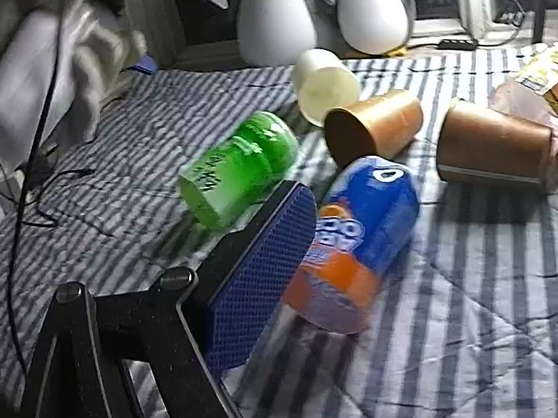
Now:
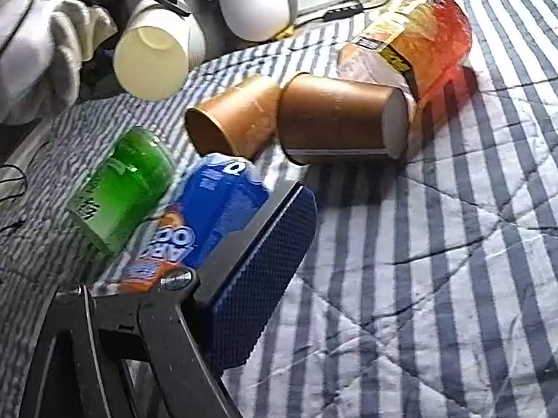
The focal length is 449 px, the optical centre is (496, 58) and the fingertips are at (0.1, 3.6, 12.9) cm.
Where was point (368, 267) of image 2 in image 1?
[519, 277]
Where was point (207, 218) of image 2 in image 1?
[375, 215]
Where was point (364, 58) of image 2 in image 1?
[527, 96]
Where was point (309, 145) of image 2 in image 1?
[466, 165]
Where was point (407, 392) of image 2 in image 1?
out of view
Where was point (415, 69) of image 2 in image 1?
out of view
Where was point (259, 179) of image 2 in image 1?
[417, 187]
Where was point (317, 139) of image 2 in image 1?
[475, 161]
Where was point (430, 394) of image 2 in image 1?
out of view
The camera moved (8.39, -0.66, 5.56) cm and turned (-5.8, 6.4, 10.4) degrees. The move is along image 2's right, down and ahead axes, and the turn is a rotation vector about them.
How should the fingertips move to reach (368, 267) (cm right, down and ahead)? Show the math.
Same point in image 1: (519, 277)
Lens distortion: too large to triangulate
Depth by eye ≈ 23.9 cm
Right of the camera ≈ -7.7 cm
Down from the camera ≈ 12.5 cm
Offset = (right, down, depth) - fingertips = (-7.7, 12.5, 23.9) - (0.1, 3.6, 12.9) = (-7.8, 8.9, 11.0) cm
Between the fingers? no
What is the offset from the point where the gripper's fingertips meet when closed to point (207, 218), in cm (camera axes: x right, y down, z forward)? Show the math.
Same point in image 1: (375, 215)
Lens distortion: too large to triangulate
Depth by eye ≈ 21.8 cm
Right of the camera ≈ -17.6 cm
Down from the camera ≈ 9.7 cm
Offset = (right, down, depth) - fingertips = (-17.6, 9.7, 21.8) - (0.1, 3.6, 12.9) = (-17.7, 6.1, 8.9) cm
Between the fingers? no
